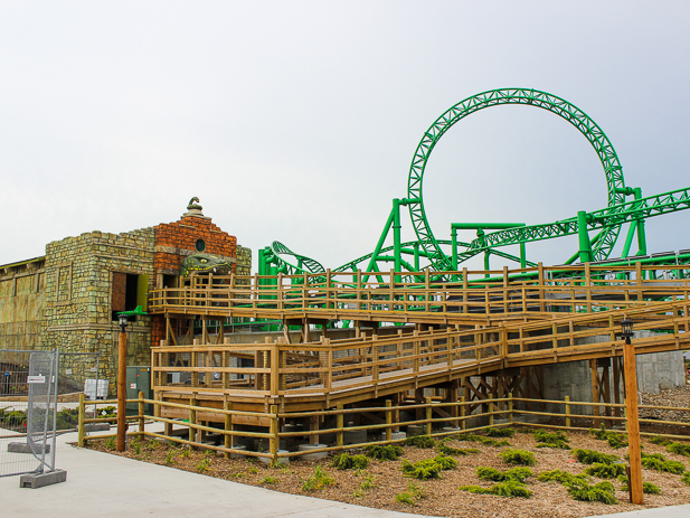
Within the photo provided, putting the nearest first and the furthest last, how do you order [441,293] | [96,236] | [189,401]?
[189,401]
[441,293]
[96,236]

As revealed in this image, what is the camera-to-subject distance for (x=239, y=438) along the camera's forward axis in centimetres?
1257

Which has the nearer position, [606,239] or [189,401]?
[189,401]

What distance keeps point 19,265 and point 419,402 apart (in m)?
25.1

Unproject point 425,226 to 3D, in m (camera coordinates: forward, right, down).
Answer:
(34.53, 4.54, -1.83)

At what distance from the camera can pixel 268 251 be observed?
126 feet

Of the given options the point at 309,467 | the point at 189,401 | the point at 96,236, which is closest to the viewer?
the point at 309,467

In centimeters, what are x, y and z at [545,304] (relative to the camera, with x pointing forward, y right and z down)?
(1765, 575, 132)

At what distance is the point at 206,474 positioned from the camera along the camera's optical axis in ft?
31.2

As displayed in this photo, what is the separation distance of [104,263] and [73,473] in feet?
60.1

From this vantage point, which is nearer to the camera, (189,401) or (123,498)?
(123,498)

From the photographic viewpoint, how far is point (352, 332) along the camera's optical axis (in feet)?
75.4

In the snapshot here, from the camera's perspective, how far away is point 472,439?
1266cm

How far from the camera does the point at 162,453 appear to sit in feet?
37.6

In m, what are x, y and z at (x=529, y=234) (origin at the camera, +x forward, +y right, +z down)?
(34.93, 10.49, -1.40)

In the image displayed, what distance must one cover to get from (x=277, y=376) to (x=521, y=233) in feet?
90.4

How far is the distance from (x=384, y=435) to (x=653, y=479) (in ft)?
17.2

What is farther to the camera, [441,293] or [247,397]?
[441,293]

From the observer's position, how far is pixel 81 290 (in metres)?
26.1

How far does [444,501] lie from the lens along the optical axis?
7.94m

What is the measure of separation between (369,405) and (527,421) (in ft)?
14.1

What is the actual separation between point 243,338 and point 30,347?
1052 centimetres

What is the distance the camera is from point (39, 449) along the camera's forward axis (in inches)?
369
